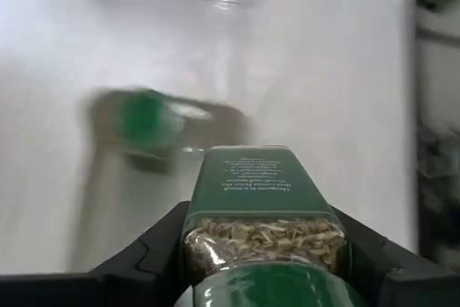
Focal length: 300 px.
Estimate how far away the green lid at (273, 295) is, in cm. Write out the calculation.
True span ≈ 3.3 cm
Edges: (194, 295), (359, 295)
Apparent span = 359 − 194 = 165 px
Distance from the camera = focal length × true span / apparent span = 300 × 3.3 / 165 = 6.0 cm
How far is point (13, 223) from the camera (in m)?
0.28
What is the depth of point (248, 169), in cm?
10.5
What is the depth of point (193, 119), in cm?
32.5
